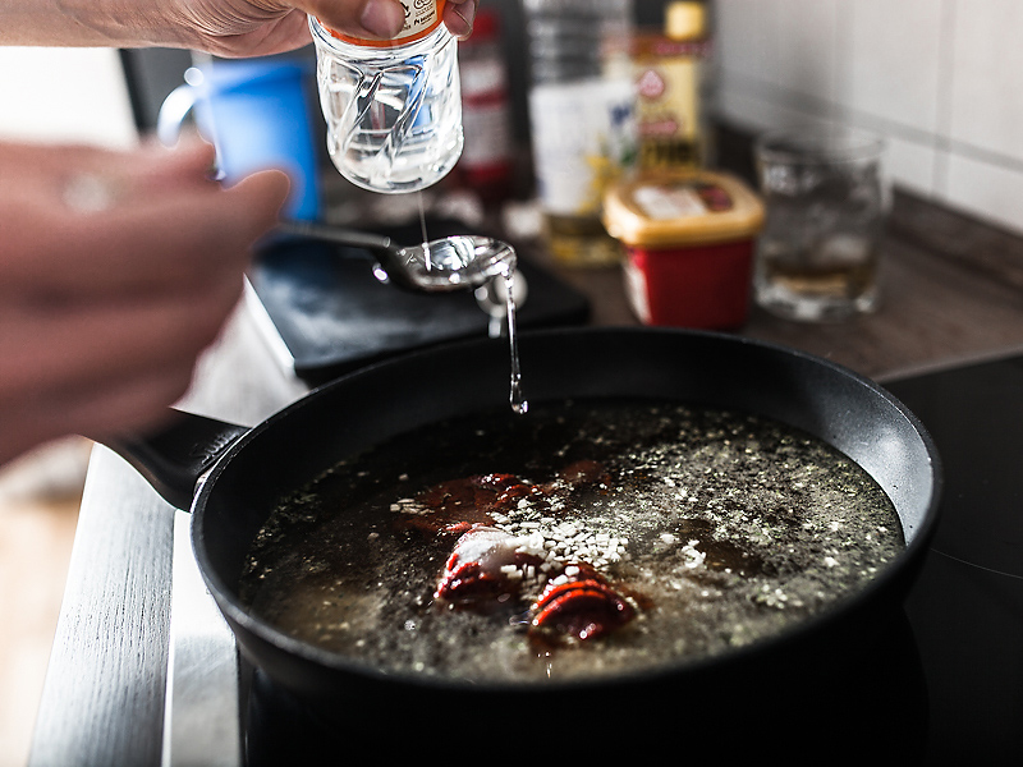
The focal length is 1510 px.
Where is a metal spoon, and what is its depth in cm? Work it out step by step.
Location: (422, 260)
Edges: (279, 229), (512, 270)
Apparent size = √((512 − 279)² + (270 − 229)²) = 237 px
Actual size ≈ 10.5 cm
Distance = focal length × actual size / apparent size = 1510 × 10.5 / 237 = 66.9 cm
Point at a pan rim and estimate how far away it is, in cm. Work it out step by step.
Location: (601, 680)
Edges: (197, 557), (939, 517)
Apparent size = √((939 − 197)² + (557 − 517)²) = 743 px
Actual size ≈ 23.6 cm
Distance = focal length × actual size / apparent size = 1510 × 23.6 / 743 = 48.0 cm
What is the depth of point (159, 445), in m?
0.602
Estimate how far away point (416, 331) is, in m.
0.807
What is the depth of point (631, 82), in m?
0.923
